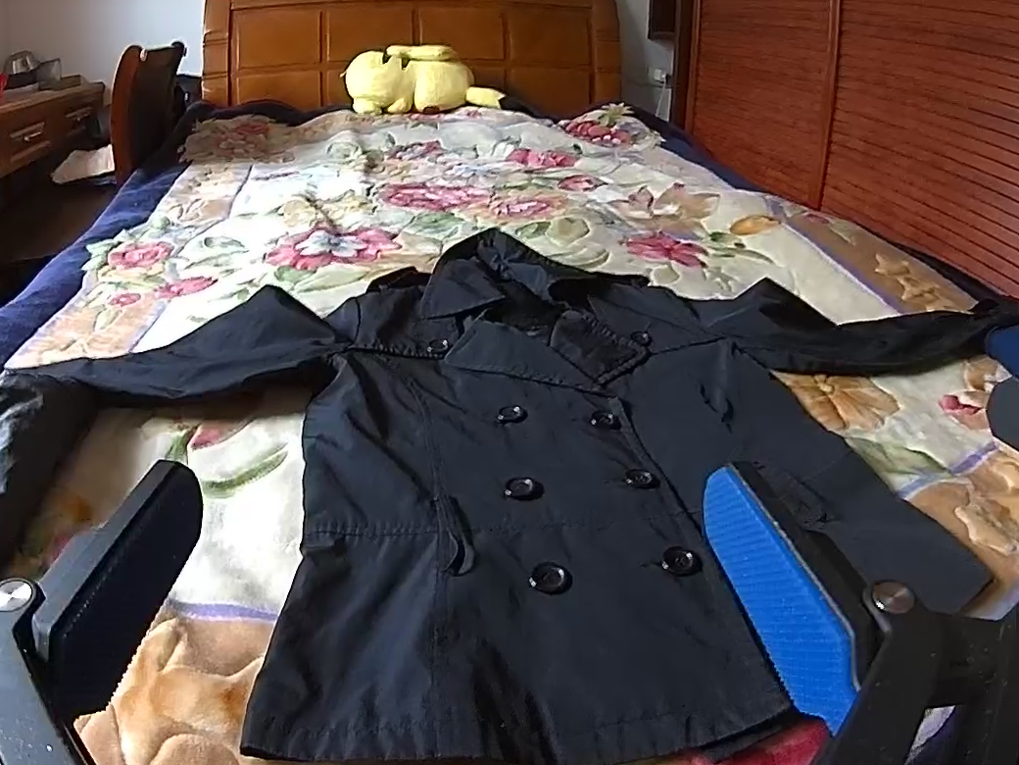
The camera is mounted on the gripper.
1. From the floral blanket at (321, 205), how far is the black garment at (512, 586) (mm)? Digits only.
859
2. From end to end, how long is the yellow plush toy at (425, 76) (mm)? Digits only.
362
